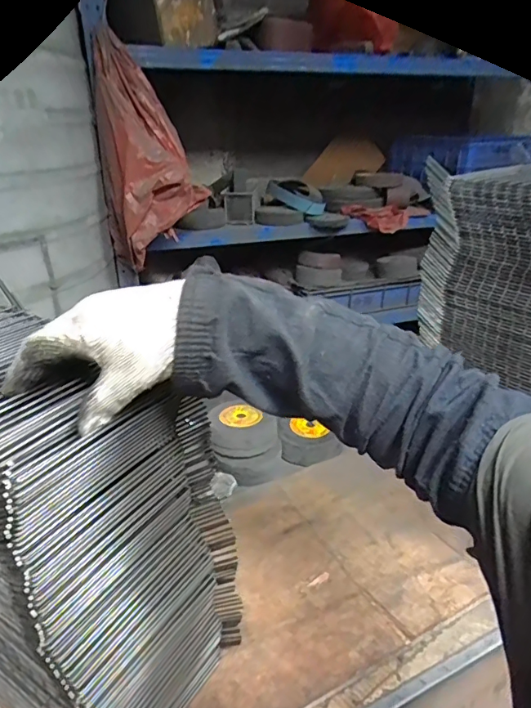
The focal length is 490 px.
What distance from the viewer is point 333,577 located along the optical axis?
749mm

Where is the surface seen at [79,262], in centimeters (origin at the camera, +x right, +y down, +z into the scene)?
(-55.9, -27.6, 146.8)

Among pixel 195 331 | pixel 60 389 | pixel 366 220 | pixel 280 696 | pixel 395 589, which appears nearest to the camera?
pixel 195 331

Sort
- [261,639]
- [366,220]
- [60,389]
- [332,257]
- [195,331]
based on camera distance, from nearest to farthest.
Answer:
[195,331]
[60,389]
[261,639]
[366,220]
[332,257]

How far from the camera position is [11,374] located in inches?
14.78

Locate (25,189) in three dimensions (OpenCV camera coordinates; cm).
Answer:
(-64.7, -44.4, 131.7)

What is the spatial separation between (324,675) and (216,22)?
1.880 m

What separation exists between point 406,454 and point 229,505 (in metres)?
0.562

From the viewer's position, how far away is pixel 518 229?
69.8 centimetres

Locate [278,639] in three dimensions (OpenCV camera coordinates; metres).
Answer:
(0.017, 0.382, 0.654)

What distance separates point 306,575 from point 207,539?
26.4cm

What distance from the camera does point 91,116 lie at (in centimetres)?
147.5

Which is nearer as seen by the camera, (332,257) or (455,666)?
(455,666)

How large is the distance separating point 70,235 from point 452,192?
1089mm

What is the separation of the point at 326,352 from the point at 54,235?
1.229m

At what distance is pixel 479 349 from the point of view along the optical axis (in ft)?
2.616

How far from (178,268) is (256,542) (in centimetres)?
146.1

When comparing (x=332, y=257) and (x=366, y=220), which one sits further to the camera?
(x=332, y=257)

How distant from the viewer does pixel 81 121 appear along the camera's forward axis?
142.5cm

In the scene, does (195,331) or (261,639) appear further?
(261,639)

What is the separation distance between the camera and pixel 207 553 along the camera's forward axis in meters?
0.559

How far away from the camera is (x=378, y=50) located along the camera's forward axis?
1603mm

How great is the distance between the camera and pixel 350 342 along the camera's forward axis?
38.6 cm
